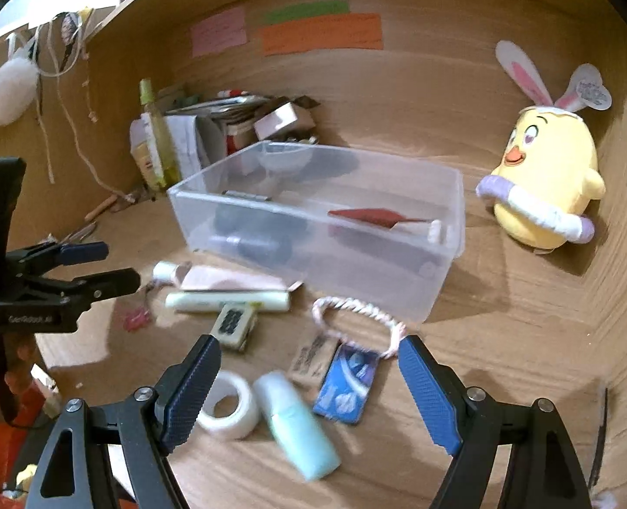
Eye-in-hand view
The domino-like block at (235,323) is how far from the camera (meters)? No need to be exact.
About 0.18 meters from the camera.
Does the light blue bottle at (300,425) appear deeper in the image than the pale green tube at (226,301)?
nope
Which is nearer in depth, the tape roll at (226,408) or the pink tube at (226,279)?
The tape roll, I think.
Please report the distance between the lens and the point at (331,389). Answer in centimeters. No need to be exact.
About 15 centimeters from the camera.
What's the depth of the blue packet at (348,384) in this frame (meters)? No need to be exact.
0.15 meters.
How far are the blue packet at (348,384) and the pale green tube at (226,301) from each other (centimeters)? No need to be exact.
11 centimeters
